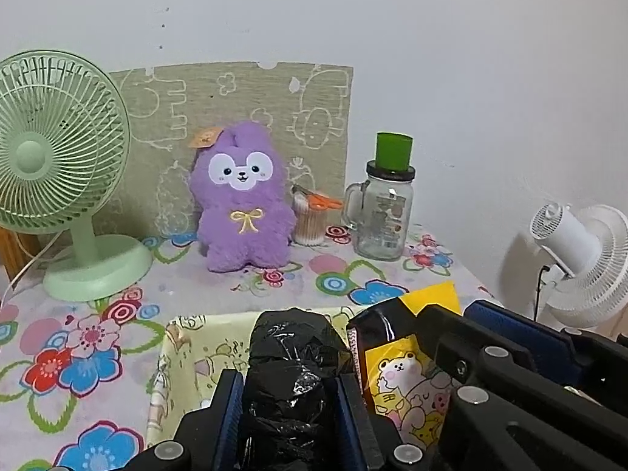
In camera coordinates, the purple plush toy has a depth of 493 mm.
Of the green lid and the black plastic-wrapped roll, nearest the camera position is the black plastic-wrapped roll.
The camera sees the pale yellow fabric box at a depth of 274 mm.
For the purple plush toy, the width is 129 mm.
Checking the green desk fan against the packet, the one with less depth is the packet.
